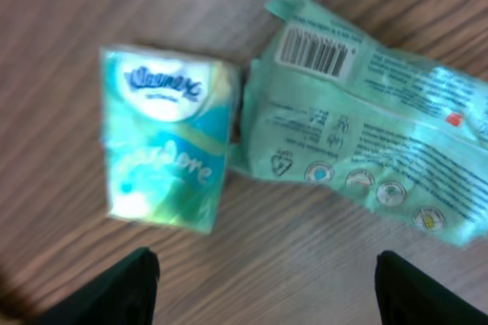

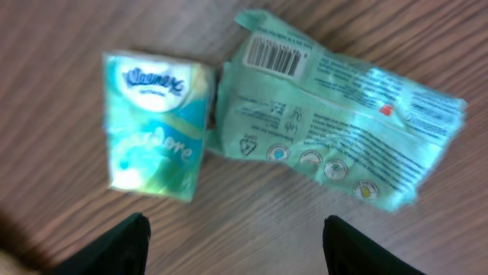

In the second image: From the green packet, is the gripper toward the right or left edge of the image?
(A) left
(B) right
A
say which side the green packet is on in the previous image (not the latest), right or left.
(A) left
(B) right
B
